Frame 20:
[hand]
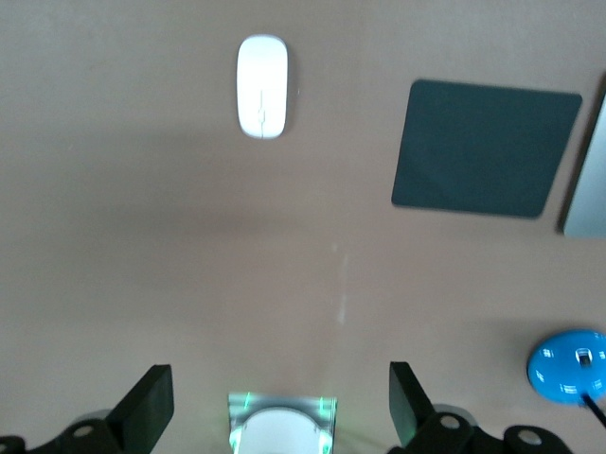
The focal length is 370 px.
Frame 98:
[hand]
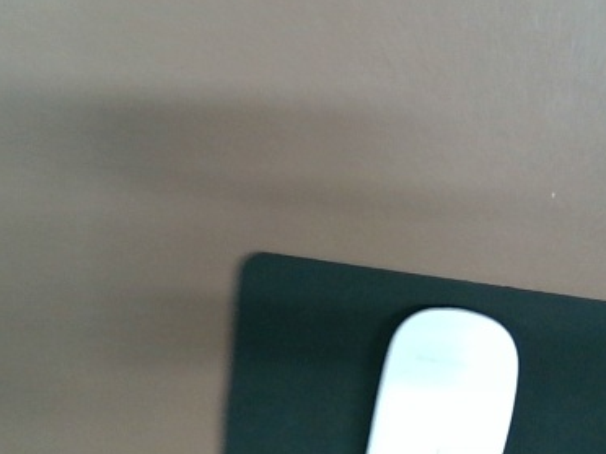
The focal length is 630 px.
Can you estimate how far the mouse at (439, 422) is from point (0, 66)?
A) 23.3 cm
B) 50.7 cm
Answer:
A) 23.3 cm
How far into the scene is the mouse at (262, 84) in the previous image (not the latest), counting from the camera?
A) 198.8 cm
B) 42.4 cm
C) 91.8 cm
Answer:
B) 42.4 cm
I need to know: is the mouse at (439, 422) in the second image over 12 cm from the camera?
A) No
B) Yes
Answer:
B) Yes
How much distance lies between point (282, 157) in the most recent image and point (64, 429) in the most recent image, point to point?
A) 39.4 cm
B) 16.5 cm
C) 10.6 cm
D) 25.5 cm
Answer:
B) 16.5 cm
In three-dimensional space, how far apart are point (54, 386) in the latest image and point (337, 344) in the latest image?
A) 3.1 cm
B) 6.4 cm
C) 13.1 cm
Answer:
C) 13.1 cm
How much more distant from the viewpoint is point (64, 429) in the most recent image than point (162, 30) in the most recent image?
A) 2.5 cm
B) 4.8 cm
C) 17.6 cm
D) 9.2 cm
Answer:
B) 4.8 cm
